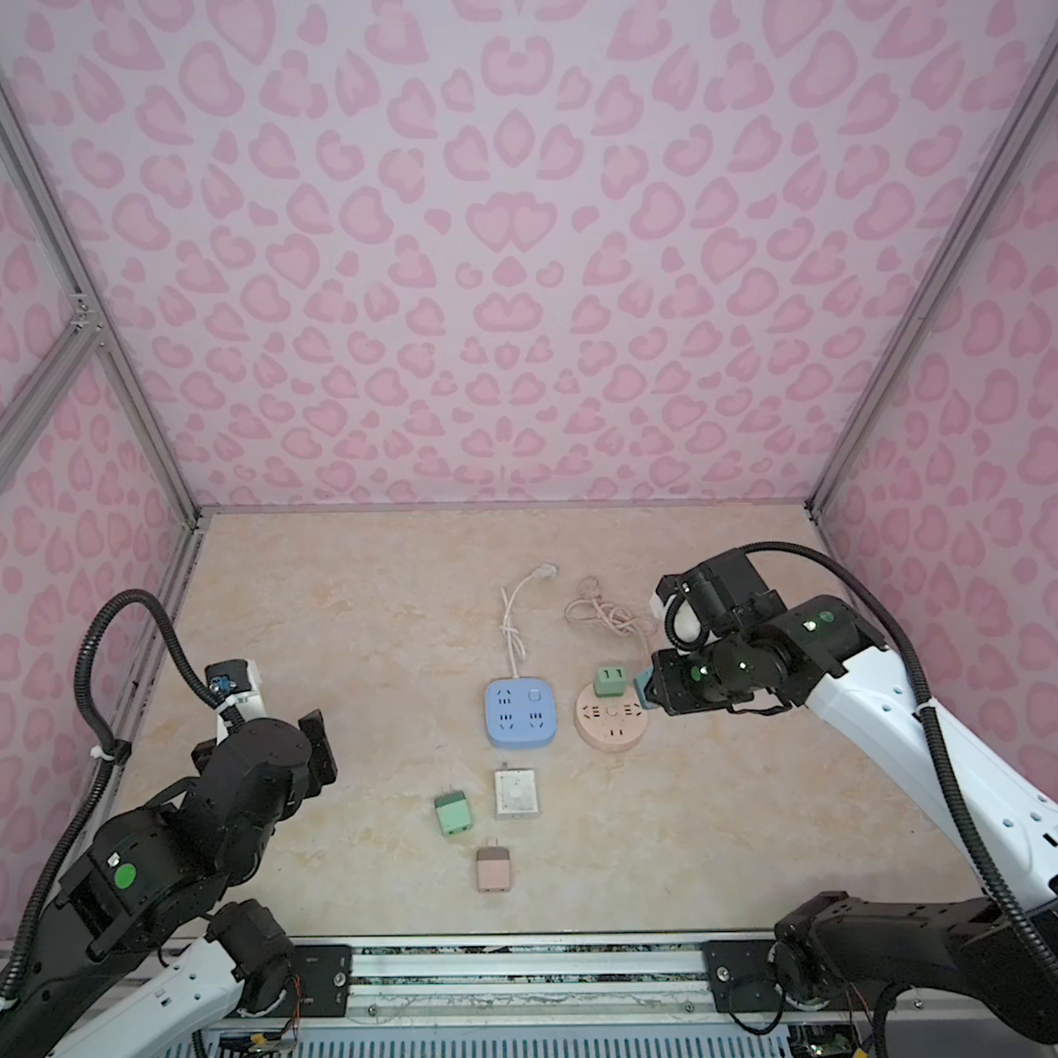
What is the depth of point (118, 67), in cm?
75.3
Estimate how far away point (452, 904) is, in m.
0.808
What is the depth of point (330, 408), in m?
1.105
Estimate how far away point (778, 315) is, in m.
0.981
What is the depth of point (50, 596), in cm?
89.0
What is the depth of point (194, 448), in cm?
116.2
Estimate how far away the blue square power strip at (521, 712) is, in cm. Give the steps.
True size ≈ 10.2 cm
Edge pixels: (521, 676), (521, 748)
Size in pixels = 748 - 676 = 72 px
Focal length ≈ 660 px
Distance from the camera = focal length * true size / size in pixels = 660 * 10.2 / 72 = 93.5 cm
